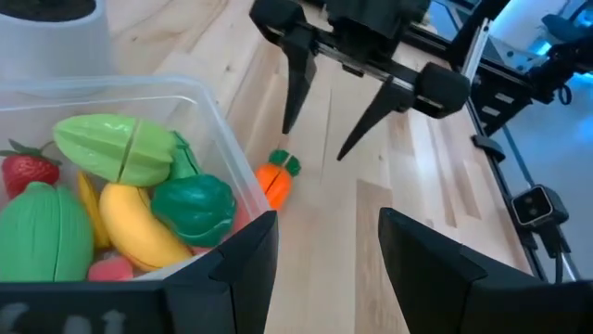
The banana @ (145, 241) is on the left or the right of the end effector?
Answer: Left
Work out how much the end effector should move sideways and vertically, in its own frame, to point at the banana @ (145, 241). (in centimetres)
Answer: 11.4 cm left, then 5.8 cm down
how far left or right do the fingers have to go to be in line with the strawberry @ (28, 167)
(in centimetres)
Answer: 19.7 cm left
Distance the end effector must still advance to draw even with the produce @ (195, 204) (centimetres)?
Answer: 7.7 cm
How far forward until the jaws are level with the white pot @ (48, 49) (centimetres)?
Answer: 17.0 cm
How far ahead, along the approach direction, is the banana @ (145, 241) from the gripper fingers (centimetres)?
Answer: 7.4 cm
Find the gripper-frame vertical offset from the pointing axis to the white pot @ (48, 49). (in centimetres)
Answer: 6.5 cm up
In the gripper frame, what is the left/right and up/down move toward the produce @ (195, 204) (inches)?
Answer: 3.1 in left, then 1.2 in down
